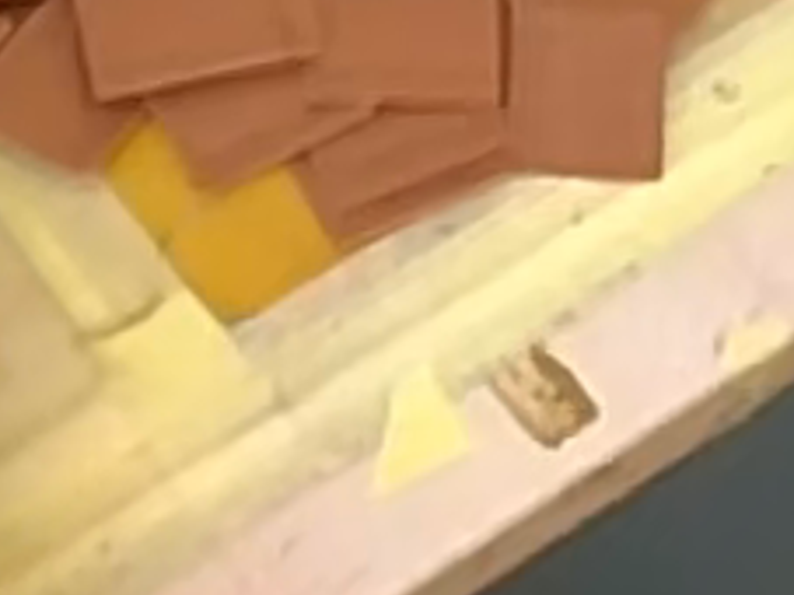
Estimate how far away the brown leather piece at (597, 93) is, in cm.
43.3
